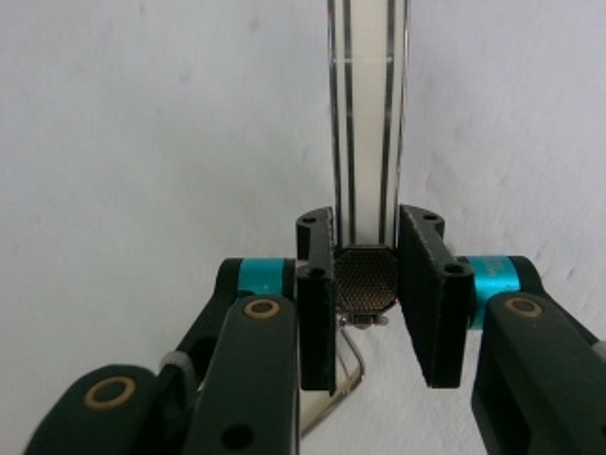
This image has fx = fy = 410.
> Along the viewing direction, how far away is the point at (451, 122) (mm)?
about 146 mm
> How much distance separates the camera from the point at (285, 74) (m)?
about 0.15 m
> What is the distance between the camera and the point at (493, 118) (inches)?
about 6 in
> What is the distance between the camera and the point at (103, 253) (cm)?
about 16 cm
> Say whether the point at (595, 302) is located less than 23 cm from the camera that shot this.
yep
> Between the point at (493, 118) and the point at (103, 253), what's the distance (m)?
about 0.15 m
